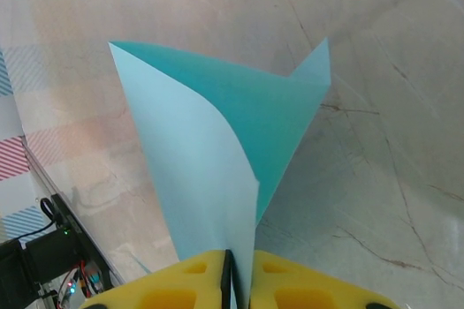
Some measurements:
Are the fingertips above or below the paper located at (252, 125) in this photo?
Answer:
below
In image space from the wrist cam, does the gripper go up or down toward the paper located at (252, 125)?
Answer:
up
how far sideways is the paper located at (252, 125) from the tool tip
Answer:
right: 0.005 meters
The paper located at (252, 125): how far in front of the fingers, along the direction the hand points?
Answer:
0.023 meters
